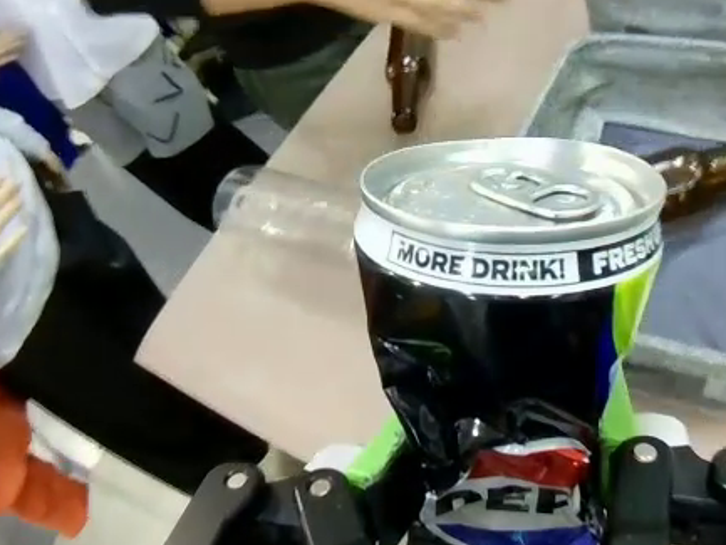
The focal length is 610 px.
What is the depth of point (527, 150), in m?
0.120
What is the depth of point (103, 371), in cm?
74.6
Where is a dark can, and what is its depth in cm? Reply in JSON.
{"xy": [510, 250], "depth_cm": 9.4}
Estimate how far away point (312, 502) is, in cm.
9.9
